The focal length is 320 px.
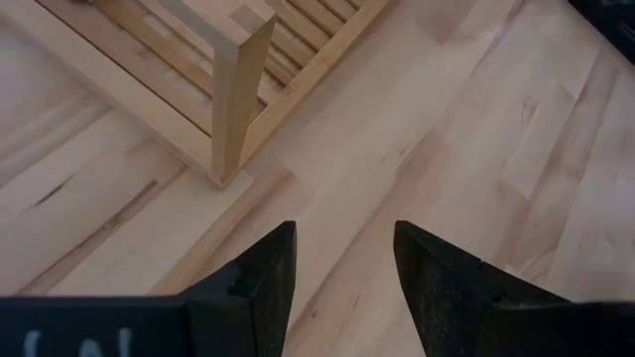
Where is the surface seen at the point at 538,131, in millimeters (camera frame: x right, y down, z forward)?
(262, -62, 382)

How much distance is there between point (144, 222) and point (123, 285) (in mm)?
43

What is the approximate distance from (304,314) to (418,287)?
0.179 meters

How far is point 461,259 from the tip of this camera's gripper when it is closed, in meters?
0.041

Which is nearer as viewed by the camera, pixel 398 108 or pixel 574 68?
pixel 398 108

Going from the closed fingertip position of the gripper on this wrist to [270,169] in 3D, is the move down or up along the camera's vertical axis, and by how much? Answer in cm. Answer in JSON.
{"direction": "up", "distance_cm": 3.0}

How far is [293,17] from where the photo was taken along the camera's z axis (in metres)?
0.310

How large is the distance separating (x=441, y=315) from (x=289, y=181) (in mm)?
202

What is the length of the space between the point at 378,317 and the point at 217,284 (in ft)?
0.740

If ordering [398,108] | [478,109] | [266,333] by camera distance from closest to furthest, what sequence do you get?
[266,333]
[398,108]
[478,109]

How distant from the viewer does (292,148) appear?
276mm

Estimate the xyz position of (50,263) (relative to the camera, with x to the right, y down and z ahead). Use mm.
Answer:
(-173, 52, 204)

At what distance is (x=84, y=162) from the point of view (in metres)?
0.224

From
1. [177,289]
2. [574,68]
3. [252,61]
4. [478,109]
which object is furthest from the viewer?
[574,68]

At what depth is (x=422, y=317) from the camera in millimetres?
84

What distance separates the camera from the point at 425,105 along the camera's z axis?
13.23 inches

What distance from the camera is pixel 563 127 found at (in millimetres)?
399

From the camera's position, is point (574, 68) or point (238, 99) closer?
point (238, 99)

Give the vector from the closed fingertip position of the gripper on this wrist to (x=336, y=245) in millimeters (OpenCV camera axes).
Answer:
(4, 33, 156)

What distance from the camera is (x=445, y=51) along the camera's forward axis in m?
0.370

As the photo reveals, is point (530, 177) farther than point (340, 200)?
Yes

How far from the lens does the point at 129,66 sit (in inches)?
9.90

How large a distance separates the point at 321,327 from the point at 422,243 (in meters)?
0.188

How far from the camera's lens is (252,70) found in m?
0.117

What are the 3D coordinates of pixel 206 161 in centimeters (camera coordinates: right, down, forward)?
(-8.2, -1.6, 23.3)

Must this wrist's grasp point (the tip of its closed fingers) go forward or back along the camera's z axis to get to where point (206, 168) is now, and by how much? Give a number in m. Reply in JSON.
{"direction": "forward", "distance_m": 0.120}

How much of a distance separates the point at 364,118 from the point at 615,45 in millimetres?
478
